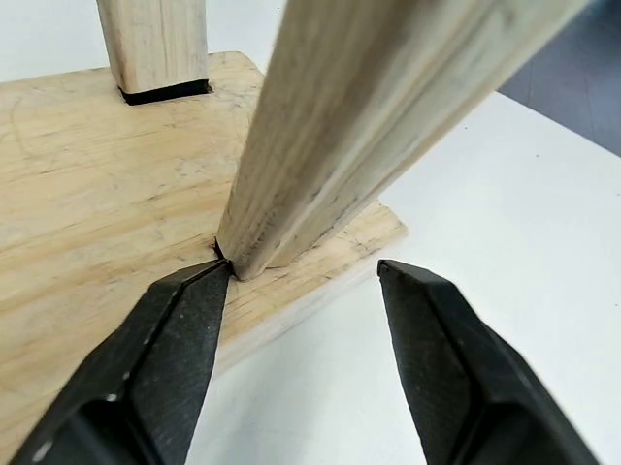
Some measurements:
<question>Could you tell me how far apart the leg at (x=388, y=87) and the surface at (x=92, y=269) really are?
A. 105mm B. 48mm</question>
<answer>A</answer>
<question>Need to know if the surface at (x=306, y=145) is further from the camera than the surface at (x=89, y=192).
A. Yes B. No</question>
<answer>B</answer>
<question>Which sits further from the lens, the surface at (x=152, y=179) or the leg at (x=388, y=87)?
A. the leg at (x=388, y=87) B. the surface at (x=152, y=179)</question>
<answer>B</answer>
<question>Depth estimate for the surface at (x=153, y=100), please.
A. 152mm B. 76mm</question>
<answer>A</answer>
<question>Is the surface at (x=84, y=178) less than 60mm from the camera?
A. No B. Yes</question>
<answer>A</answer>
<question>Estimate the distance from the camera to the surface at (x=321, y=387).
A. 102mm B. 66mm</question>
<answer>A</answer>
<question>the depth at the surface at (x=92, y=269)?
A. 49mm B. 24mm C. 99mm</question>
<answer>C</answer>
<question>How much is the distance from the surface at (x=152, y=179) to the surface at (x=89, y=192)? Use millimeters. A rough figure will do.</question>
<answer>23mm</answer>
